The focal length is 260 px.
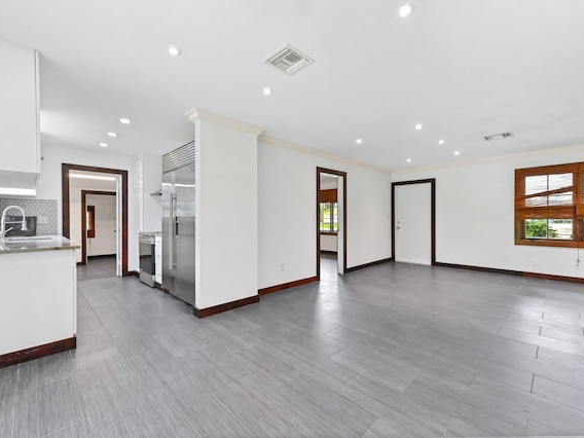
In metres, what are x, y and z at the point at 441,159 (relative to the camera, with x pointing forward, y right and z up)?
(6.15, 3.47, 1.37)

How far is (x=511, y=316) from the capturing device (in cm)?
337

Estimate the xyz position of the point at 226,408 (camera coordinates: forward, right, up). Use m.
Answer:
(1.77, -0.44, -1.27)

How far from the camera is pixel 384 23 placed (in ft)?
6.08

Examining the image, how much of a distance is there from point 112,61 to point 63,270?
1.97 meters

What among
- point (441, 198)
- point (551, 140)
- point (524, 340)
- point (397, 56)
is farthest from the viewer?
point (441, 198)

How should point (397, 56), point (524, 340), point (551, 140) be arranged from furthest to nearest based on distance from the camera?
point (551, 140), point (524, 340), point (397, 56)

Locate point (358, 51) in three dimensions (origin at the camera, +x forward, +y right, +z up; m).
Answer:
(2.17, 0.54, 1.37)

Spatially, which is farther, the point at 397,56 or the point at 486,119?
the point at 486,119

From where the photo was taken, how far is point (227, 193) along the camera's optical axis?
3.61 meters

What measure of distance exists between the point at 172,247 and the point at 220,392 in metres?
2.60

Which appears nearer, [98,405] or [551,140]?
[98,405]

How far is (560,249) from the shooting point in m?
5.22

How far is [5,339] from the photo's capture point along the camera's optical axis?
2.23m

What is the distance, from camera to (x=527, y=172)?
5.52 m

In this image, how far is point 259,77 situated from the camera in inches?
101

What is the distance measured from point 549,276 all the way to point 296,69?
639cm

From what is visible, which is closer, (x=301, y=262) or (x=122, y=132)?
(x=122, y=132)

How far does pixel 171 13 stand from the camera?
69.3 inches

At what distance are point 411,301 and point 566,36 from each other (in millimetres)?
3297

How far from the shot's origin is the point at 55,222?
15.7 ft

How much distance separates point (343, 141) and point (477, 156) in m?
3.38

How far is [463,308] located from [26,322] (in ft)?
16.1
